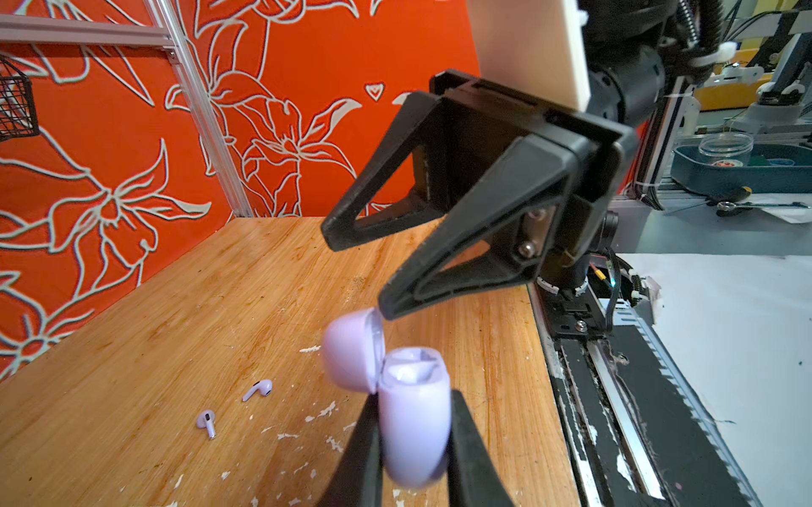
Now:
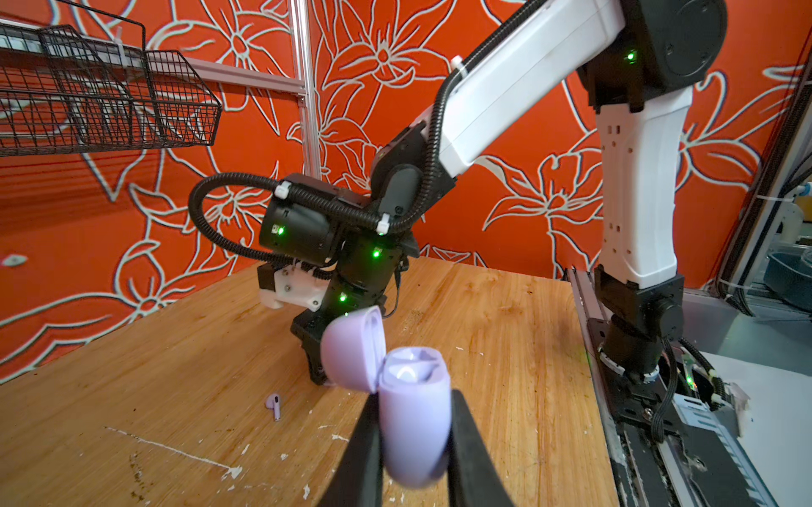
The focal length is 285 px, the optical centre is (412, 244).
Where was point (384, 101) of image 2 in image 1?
[277, 42]
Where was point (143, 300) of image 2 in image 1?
[22, 343]
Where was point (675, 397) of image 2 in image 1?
[602, 302]
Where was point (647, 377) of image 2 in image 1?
[578, 290]
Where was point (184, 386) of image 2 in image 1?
[93, 433]
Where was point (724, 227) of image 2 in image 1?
[637, 131]
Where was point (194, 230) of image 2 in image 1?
[68, 245]
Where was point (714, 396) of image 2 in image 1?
[634, 292]
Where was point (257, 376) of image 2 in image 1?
[185, 395]
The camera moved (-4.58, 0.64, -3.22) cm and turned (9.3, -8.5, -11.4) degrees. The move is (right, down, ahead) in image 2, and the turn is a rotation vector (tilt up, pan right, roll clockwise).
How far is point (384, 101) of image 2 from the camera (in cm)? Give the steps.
Match in image 1: (277, 42)
Lens distortion: small, but non-square pixels can throw off triangulation
Estimated depth ≈ 73.9 cm
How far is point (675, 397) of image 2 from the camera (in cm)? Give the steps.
Match in image 1: (602, 302)
Lens distortion: small, but non-square pixels can throw off triangulation
Estimated depth ≈ 36.7 cm
